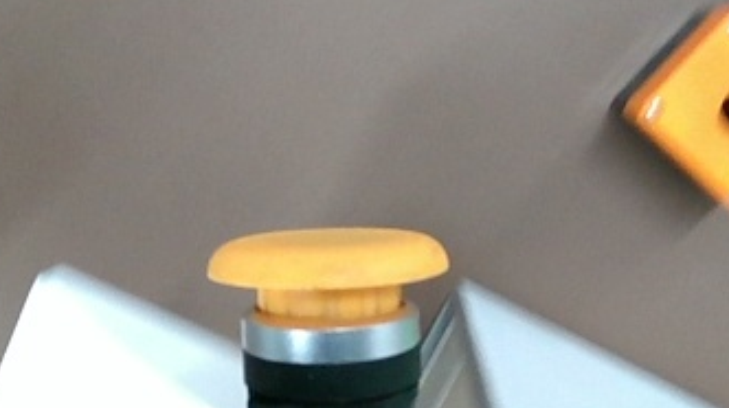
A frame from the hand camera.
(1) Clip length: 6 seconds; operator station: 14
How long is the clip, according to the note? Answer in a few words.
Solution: 6 seconds
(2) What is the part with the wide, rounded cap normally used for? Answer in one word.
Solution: Pressing
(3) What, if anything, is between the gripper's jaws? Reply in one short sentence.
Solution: A mushroom-headed button with a dark body is between the jaws.
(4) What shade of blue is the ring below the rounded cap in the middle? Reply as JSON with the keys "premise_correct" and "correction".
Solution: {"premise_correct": false, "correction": "The ring is silver, not blue."}
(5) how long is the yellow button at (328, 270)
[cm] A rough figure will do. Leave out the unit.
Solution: 4
